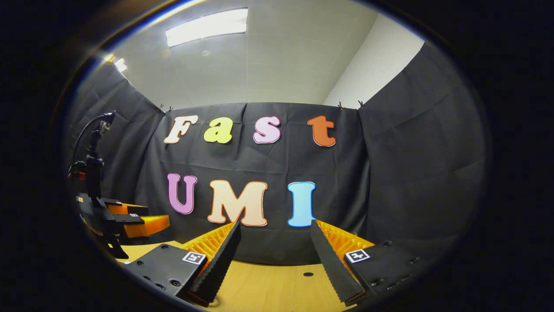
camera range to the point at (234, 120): 1001 mm
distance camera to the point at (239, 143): 920 mm
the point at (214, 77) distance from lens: 1870 mm
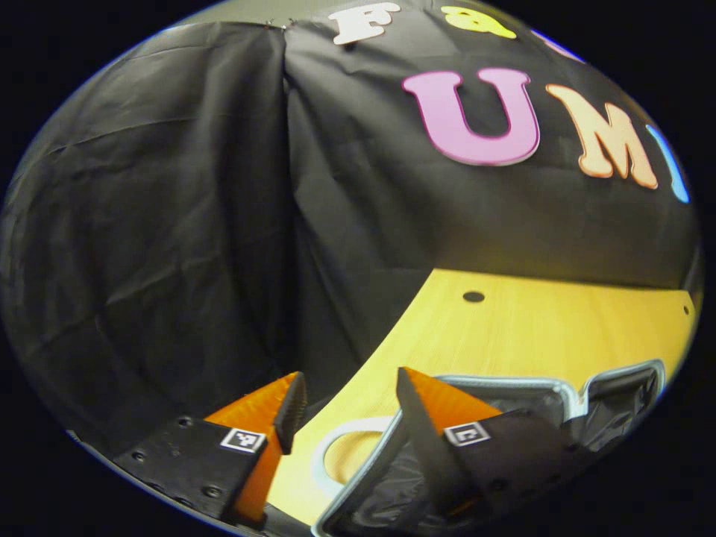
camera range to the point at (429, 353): 368 mm
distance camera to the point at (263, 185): 557 mm
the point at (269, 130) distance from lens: 546 mm
